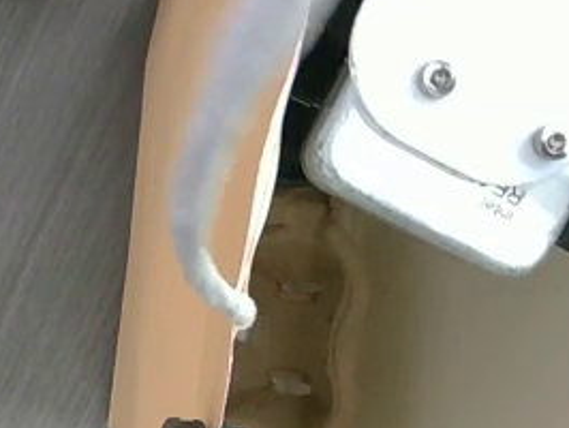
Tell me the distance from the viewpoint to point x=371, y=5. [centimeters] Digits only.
12.8
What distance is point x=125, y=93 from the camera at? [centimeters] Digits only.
39.1
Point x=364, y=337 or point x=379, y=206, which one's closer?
point x=379, y=206
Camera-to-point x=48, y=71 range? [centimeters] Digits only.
38.2
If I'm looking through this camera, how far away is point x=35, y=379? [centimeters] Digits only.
37.2
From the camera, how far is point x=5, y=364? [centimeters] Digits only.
36.9
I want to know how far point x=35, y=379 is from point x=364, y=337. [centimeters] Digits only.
15.0
